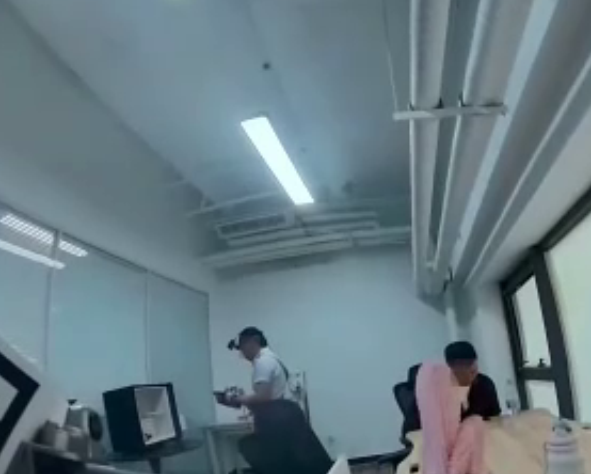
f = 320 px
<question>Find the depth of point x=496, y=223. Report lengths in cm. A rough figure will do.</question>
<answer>About 187 cm from the camera.</answer>
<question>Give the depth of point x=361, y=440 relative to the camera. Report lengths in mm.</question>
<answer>Roughly 3255 mm.</answer>
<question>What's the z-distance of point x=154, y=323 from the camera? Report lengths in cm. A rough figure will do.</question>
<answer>347 cm from the camera.</answer>
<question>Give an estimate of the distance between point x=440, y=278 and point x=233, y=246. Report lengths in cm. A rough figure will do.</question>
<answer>I get 259 cm.</answer>
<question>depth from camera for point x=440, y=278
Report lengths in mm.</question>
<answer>I'd say 2981 mm.</answer>
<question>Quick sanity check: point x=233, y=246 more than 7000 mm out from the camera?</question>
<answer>Nope</answer>
